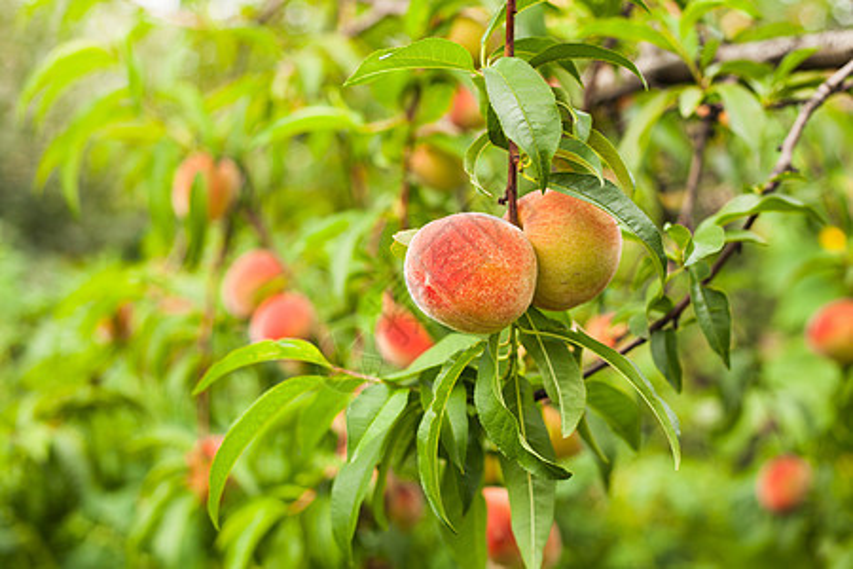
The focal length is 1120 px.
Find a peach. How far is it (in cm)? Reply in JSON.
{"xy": [471, 272], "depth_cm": 54.7}
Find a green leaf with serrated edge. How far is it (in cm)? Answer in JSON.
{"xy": [435, 431], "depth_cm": 55.1}
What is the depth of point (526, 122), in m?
0.52
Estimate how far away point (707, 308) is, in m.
0.66
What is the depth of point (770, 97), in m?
0.82
